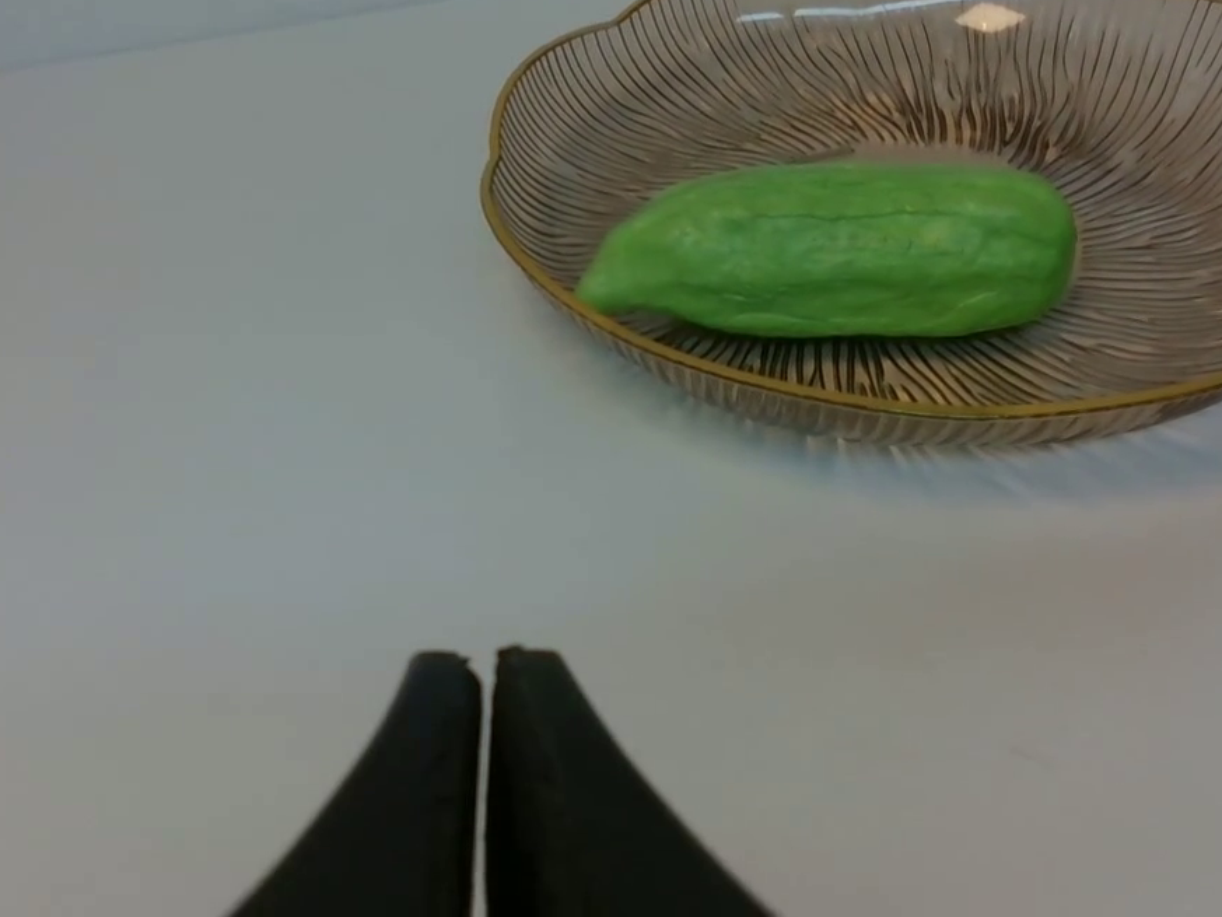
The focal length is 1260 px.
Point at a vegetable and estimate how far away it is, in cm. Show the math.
Position in the image: (839, 249)
Opposite edges: (597, 249), (1076, 244)
Span in the image = √((1076 - 597)² + (249 - 244)²) = 479 px
Actual span ≈ 12.0 cm
Depth = focal length · actual span / span in the image = 1260 · 12.0 / 479 = 31.6 cm
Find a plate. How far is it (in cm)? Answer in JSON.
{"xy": [1168, 77], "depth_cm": 39.3}
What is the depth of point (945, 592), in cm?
29.3
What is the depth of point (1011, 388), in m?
0.334
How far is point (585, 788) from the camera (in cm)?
8.8
